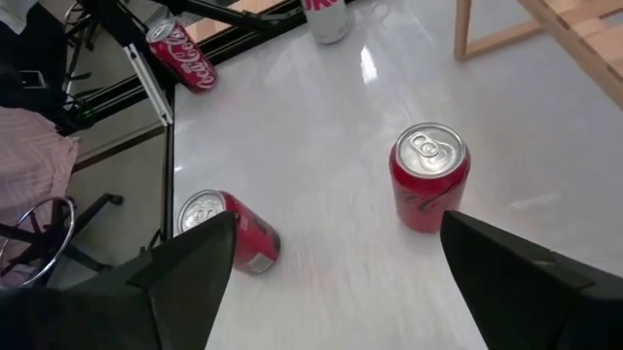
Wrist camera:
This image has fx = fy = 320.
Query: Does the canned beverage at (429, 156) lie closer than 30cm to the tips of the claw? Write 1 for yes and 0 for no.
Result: 1
